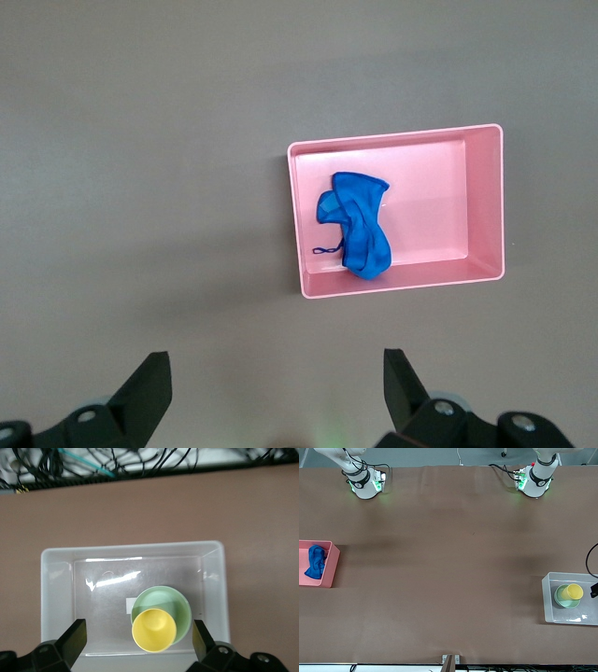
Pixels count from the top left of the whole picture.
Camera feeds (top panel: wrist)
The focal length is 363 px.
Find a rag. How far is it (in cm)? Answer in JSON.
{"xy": [356, 224], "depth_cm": 61.2}
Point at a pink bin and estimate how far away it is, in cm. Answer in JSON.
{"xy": [485, 200], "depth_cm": 58.2}
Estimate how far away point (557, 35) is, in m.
0.594
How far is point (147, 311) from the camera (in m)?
0.666
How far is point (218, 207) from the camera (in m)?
0.636
